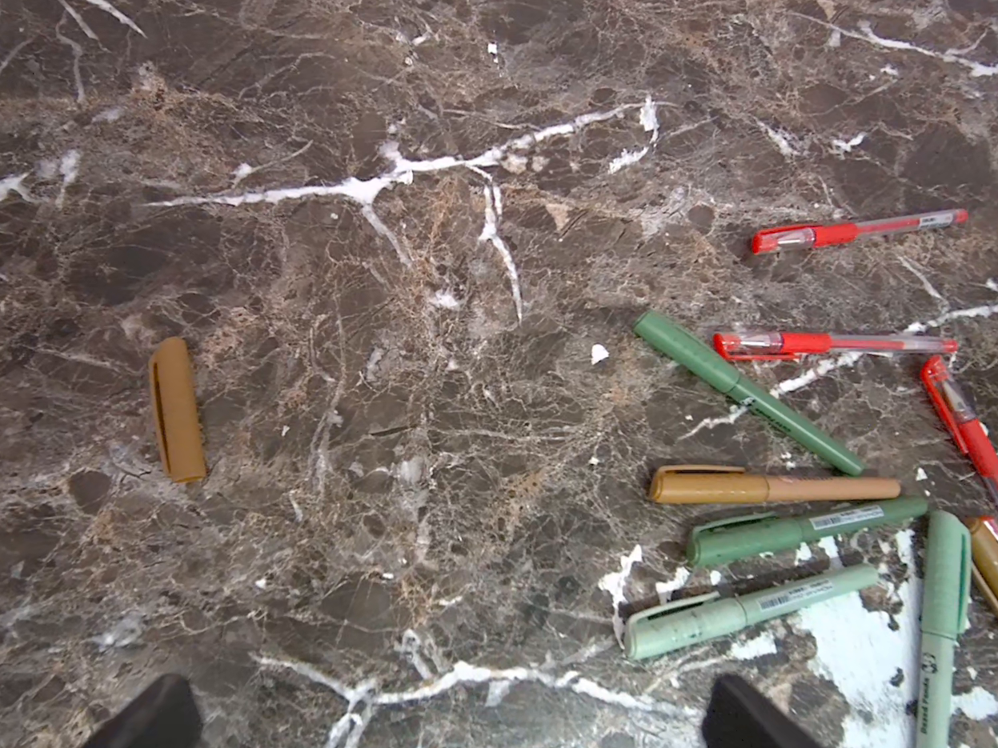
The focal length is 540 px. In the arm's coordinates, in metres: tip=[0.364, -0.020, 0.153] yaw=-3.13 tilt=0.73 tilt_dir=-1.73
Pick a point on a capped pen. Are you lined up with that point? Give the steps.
Capped pen: at (779, 490)
Spot straight below the gripper: (386, 611)
Gap right in the picture ≈ 0.191 m
Gap up in the picture ≈ 0.050 m
Picture right, in the arm's axes = (cos(yaw), sin(yaw)) = (cos(-3.13), sin(-3.13)) = (-1.000, -0.012)
Picture up, in the arm's axes = (-sin(yaw), cos(yaw)) = (0.012, -1.000)
Move = gap right × picture right + gap up × picture up = 0.191 × (-1.000, -0.012) + 0.050 × (0.012, -1.000) = (-0.190, -0.052) m
Target = tip + move = (0.364, -0.020) + (-0.190, -0.052) = (0.174, -0.072) m
Length of the move = √((-0.190)² + (-0.052)²) = 0.197 m
Lined up (within 0.02 m)? 0.197 ≥ 0.02, so no
